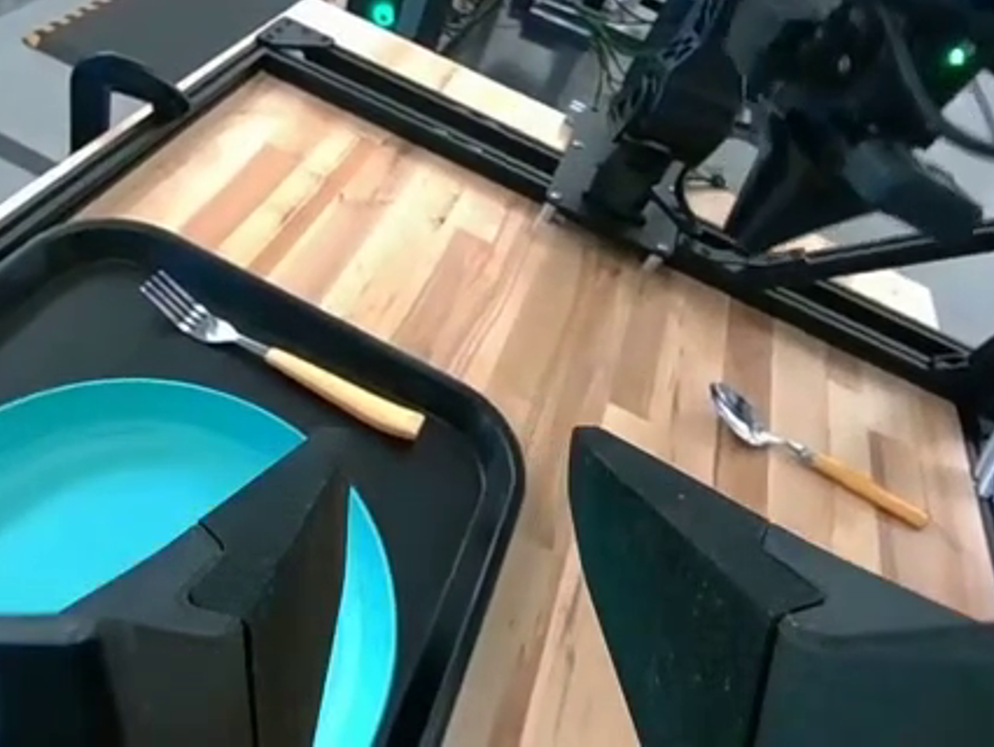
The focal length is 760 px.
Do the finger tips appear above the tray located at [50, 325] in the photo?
No.

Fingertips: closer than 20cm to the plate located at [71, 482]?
No

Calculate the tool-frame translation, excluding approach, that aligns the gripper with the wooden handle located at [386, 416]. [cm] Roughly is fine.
Go 2cm left and 16cm down.

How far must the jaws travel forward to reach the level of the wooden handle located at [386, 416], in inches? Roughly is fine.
Around 14in to go.

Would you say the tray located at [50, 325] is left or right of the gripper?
Left, as far as I can tell.

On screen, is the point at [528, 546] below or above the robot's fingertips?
In the shot, the point at [528, 546] is below the robot's fingertips.

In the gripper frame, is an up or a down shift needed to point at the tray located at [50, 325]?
You'd move down.

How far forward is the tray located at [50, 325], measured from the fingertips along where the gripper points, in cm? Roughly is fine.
Around 35cm to go.

